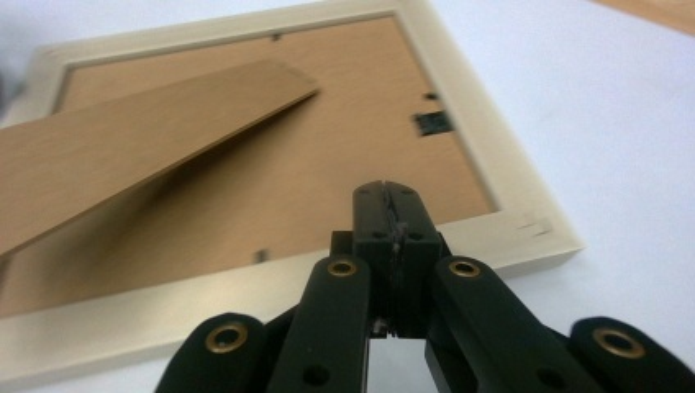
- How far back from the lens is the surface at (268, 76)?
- 0.209 meters, roughly.
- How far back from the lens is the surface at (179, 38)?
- 0.242 meters, roughly.
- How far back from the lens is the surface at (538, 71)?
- 0.220 meters, roughly.
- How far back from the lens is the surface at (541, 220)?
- 0.160 meters, roughly.
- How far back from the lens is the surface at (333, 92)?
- 0.210 meters, roughly.
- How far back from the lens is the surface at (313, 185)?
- 0.181 meters, roughly.
